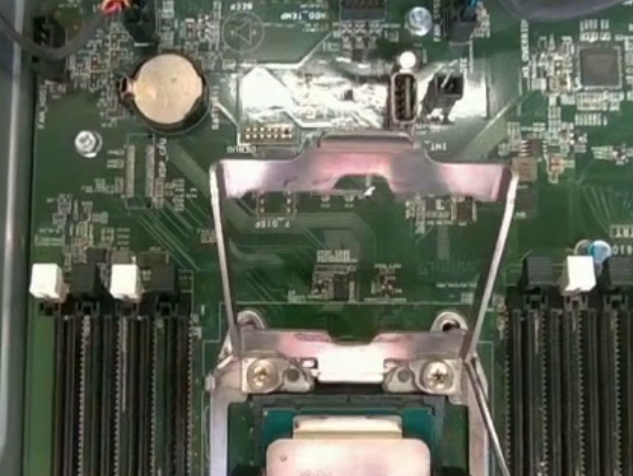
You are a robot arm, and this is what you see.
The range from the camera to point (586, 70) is 17.2 centimetres.
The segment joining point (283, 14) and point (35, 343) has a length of 11.7 centimetres.
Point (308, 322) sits 16.6 centimetres from the camera.
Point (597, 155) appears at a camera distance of 17.0 centimetres.
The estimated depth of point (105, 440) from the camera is 16.2 centimetres.
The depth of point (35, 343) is 16.4 centimetres.
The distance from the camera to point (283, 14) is 17.6 centimetres.
